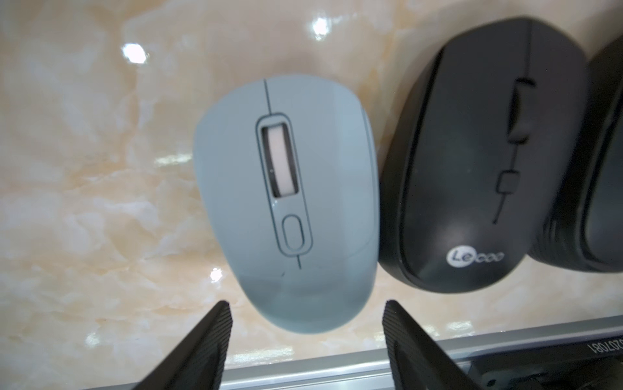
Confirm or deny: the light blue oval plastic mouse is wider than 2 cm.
Yes
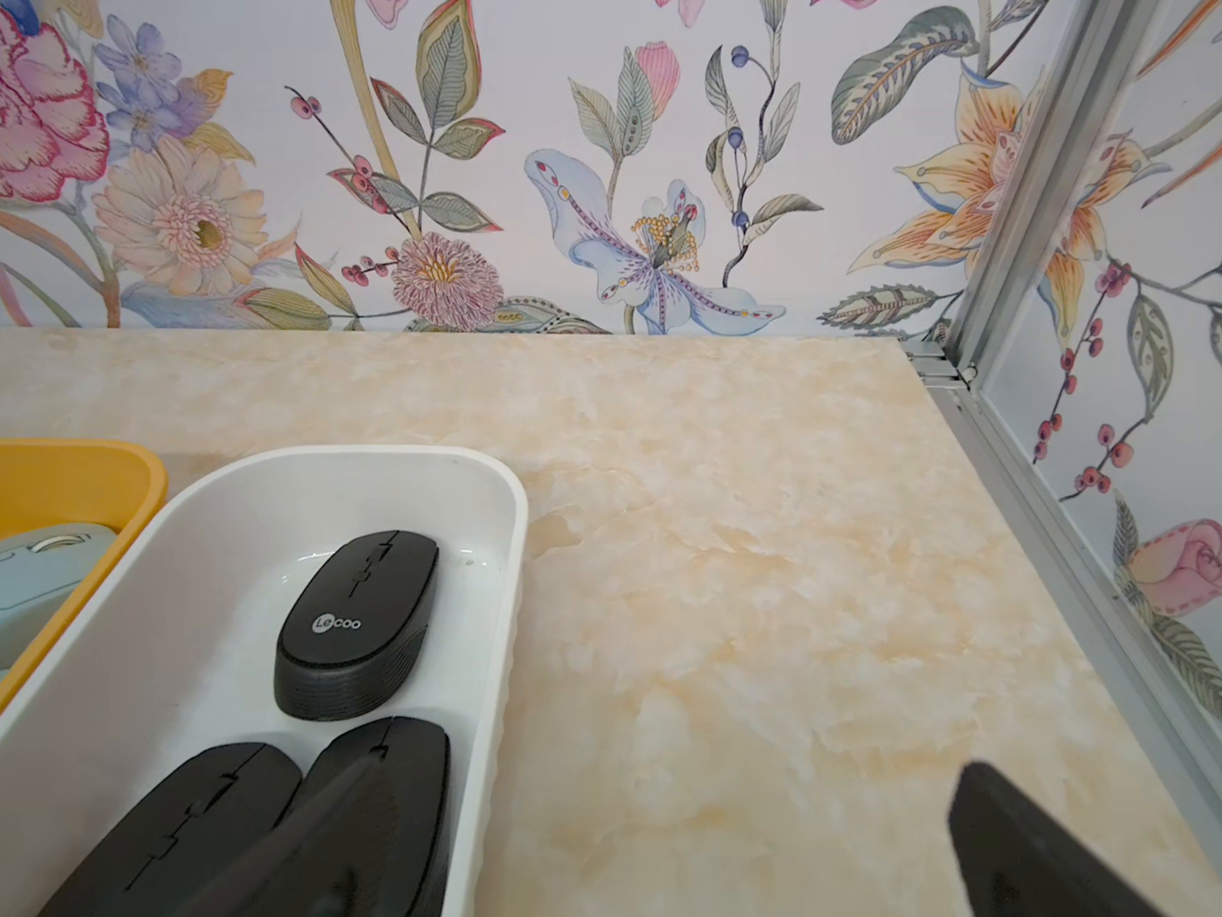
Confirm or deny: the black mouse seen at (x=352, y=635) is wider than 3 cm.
Yes
